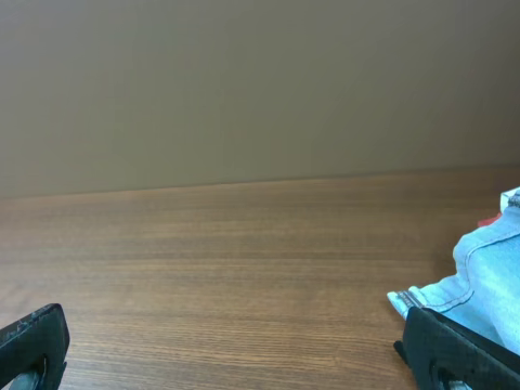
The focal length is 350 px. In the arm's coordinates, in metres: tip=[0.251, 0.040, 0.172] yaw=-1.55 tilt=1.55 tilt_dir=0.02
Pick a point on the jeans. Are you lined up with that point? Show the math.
Jeans: pixel (518, 293)
Going straight down, the gripper lands: below the picture
Error right in the picture ~ 0.193 m
Error up in the picture ~ 0.141 m
Picture right, in the arm's axes = (cos(yaw), sin(yaw)) = (cos(-1.55), sin(-1.55)) = (0.021, -1.000)
Picture up, in the arm's axes = (-sin(yaw), cos(yaw)) = (1.000, 0.021)
Move = error right * picture right + error up * picture up = 0.193 * (0.021, -1.000) + 0.141 * (1.000, 0.021) = (0.145, -0.190) m
Goal = tip + move = (0.251, 0.040) + (0.145, -0.190) = (0.396, -0.150) m
Length of the move = sqrt(0.145**2 + (-0.190)**2) = 0.239 m
Lined up (within 0.02 m)? 0.239 >= 0.02, so no
